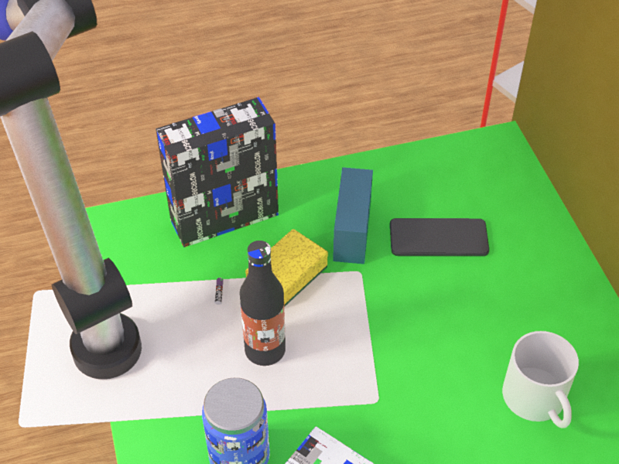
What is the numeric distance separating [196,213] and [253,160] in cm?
12.4

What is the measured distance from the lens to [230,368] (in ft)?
4.833

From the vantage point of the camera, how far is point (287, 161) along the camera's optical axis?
109.15 inches

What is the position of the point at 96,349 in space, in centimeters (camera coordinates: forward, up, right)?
(143.6, -16.4, -29.9)

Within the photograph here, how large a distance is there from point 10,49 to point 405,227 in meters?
0.713

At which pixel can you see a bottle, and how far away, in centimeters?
[262,308], 136.9 centimeters

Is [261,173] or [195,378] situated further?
[261,173]

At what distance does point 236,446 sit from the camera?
128.0 centimetres

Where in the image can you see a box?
(220, 170)

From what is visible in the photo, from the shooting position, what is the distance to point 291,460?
129.4cm

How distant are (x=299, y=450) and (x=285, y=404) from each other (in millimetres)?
138

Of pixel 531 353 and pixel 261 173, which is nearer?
pixel 531 353

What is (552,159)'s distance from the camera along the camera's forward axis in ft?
5.525

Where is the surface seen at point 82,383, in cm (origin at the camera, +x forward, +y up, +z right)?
(145.7, -21.6, -32.3)

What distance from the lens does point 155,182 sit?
2724mm

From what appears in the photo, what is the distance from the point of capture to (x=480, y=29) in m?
3.128

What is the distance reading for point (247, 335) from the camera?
1.430 meters

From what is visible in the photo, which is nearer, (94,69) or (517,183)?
(517,183)

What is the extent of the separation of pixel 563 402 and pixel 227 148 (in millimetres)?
590
